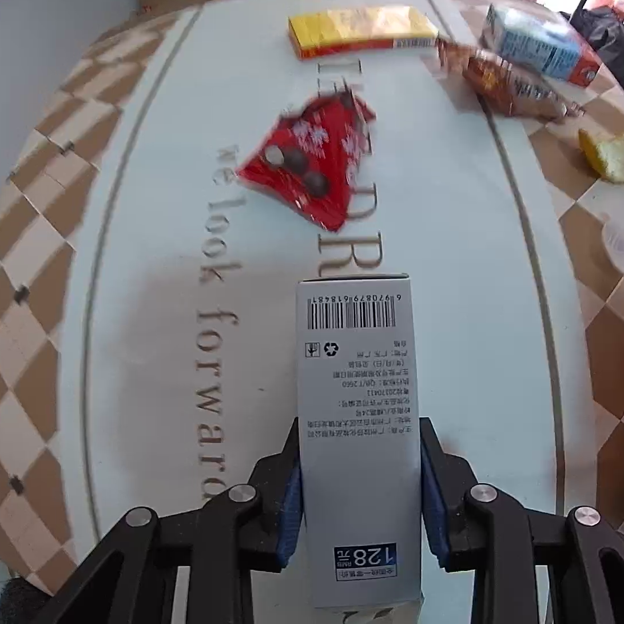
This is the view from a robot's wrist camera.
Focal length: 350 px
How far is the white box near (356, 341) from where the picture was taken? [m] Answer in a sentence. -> The z-distance from the camera to the white box near (356, 341) is 0.10 m.
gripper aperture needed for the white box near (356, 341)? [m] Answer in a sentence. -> The physical width of the white box near (356, 341) comes out to 0.03 m.
